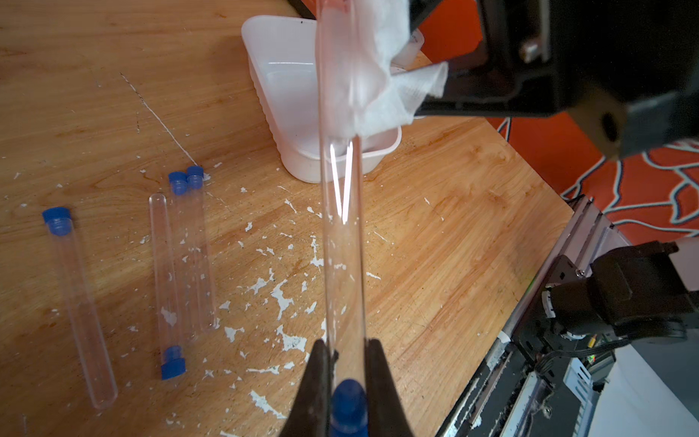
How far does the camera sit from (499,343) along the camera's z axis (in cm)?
32.3

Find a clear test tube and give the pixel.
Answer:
(340, 225)

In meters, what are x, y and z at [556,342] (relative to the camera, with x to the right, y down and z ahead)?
(0.272, 0.152, 0.335)

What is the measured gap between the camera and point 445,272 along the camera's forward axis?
340mm

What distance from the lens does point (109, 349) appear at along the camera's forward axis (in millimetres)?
207

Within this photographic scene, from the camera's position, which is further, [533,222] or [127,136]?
[533,222]

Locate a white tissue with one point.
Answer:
(393, 80)

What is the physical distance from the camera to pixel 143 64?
0.330 m

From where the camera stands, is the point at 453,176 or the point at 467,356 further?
the point at 453,176

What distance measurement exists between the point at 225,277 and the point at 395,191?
0.799 feet

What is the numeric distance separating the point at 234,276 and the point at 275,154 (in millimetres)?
156

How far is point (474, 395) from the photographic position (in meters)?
0.285

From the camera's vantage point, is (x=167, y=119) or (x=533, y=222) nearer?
(x=167, y=119)

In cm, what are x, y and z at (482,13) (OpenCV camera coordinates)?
(4.3, -6.2, 7.9)

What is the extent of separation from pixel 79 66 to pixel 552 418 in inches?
26.75

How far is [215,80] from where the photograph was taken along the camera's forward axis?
356 millimetres

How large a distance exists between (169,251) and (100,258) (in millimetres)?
52

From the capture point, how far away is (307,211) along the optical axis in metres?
0.314

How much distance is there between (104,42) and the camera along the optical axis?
1.070 feet
